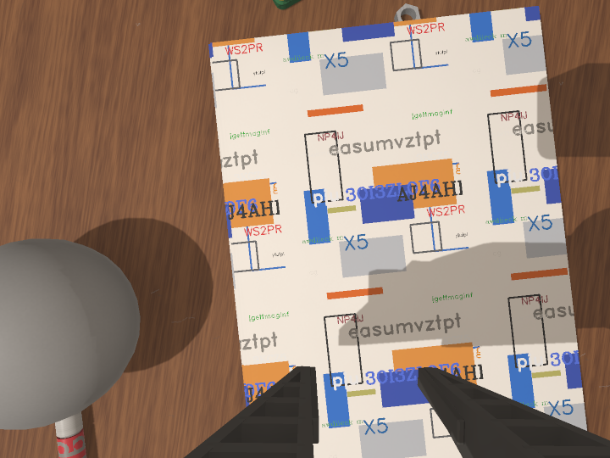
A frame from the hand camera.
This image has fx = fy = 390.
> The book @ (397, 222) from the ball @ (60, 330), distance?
5.0 inches
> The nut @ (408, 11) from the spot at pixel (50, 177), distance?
7.0 inches
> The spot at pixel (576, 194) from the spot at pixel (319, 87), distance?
4.9 inches
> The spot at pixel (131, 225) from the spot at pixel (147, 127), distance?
1.8 inches
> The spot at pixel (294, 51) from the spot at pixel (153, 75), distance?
2.6 inches
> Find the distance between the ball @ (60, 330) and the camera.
4.8 inches
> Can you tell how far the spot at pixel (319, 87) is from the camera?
6.5 inches
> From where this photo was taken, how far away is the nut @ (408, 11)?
6.9 inches
